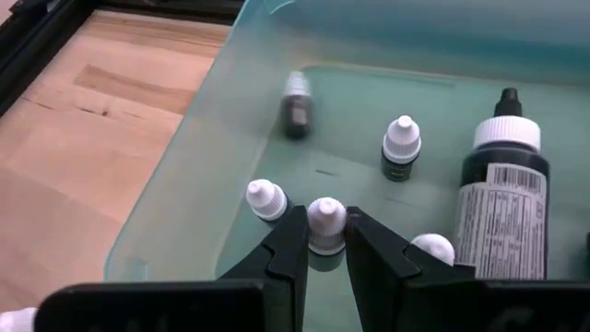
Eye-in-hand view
From the camera's view, which side of the white cap seen at (402, 141) should you push, right or left, to slide it toward the bottle seen at (501, 244)?
[A] right [B] left
Answer:
B
If every pixel's x is replaced by image width minus x, does the white cap seen at (402, 141) then sit to the left or right of the bottle seen at (501, 244)?
[A] left [B] right
Answer:
B
